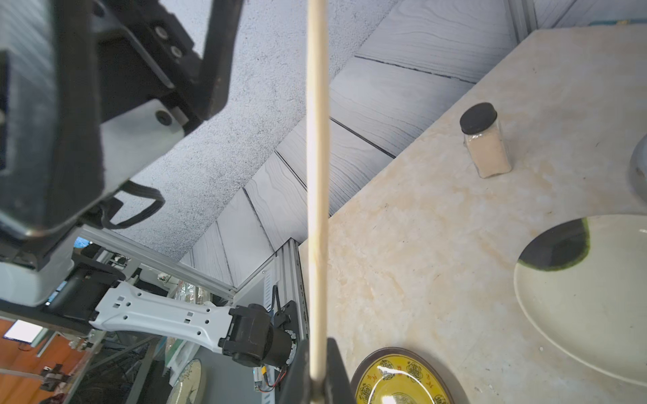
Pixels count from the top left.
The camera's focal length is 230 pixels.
Report the vector from the camera to the spice jar as three numbers in inches, with axes x right, y down, z forward.
8.7, -4.8, 12.3
